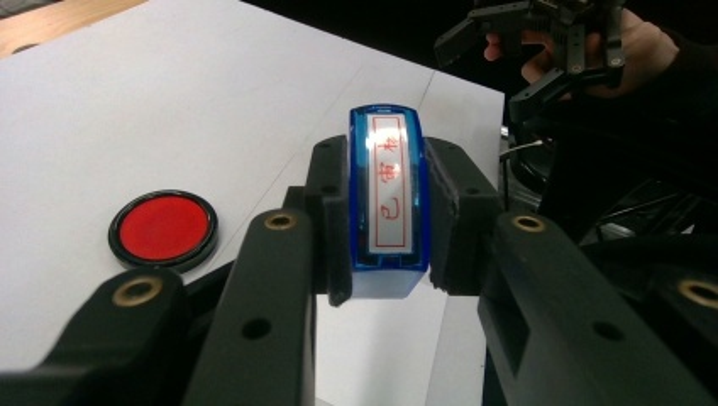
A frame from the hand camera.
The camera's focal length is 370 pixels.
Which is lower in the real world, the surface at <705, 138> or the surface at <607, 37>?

The surface at <705, 138>.

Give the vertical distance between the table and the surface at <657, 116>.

~11.0 cm.

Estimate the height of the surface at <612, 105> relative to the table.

~10.5 cm.

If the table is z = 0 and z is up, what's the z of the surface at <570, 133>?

~7.1 cm.

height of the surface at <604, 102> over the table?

~10.4 cm.

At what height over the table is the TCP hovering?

~16.2 cm.

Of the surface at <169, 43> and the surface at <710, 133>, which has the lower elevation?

The surface at <169, 43>.

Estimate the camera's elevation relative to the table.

~23.6 cm.

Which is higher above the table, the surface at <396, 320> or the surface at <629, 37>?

The surface at <629, 37>.

